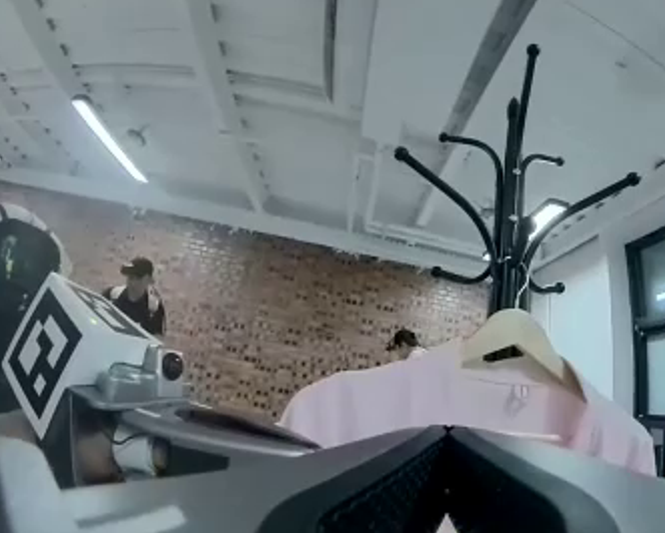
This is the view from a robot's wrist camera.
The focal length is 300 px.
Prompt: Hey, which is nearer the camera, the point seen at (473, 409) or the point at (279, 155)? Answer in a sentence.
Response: Between the point seen at (473, 409) and the point at (279, 155), the one more in the foreground is the point seen at (473, 409).

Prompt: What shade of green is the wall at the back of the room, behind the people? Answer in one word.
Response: Brown

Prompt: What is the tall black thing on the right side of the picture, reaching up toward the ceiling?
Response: It is a coat rack with curved arms.

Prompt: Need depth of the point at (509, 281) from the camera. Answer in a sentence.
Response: The distance between the lens and the point at (509, 281) is 0.36 metres.

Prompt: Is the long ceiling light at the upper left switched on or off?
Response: Switched on

